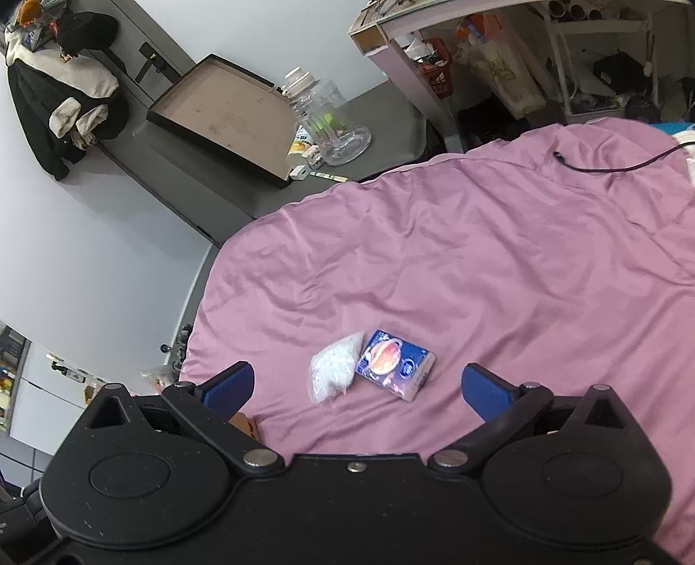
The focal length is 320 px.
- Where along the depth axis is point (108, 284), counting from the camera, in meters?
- I'd say 1.150 m.
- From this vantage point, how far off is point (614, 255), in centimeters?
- Somewhere near 24.9 cm.
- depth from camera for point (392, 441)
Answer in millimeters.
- 287 mm.
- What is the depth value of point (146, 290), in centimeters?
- Close to 131.9 cm.
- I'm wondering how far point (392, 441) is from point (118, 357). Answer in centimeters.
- Roughly 141.2 cm.
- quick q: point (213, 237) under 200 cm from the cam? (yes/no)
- Yes
